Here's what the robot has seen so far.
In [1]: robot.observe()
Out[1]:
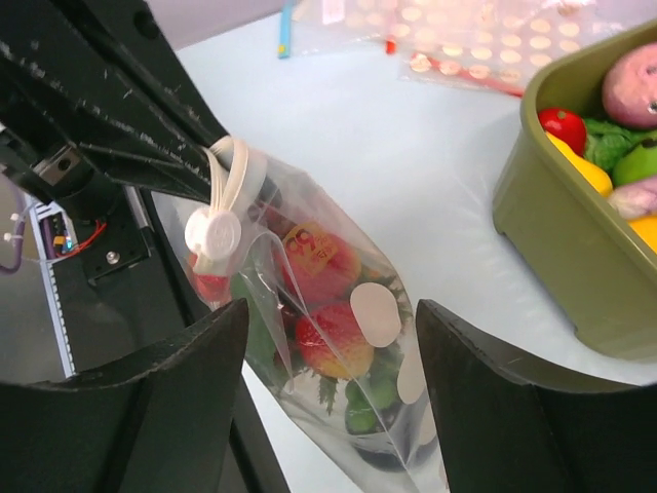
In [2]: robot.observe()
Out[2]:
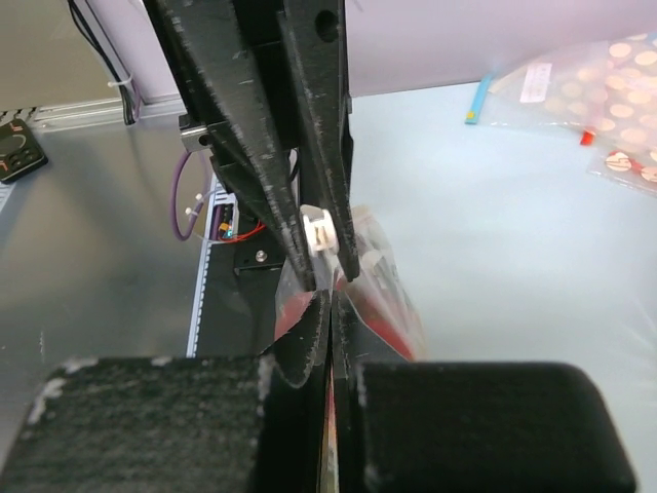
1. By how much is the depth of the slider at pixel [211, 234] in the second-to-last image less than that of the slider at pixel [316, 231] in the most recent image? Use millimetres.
23 millimetres
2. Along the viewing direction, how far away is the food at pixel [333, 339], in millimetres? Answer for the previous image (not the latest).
167 millimetres
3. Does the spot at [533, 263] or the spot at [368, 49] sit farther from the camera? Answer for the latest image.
the spot at [368, 49]
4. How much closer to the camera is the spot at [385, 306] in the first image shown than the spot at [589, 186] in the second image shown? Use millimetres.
338 millimetres
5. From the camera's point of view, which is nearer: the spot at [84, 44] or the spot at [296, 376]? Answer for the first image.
the spot at [84, 44]
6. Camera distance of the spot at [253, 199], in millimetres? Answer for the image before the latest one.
131 millimetres
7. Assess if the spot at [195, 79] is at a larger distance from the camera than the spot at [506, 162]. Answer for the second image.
no
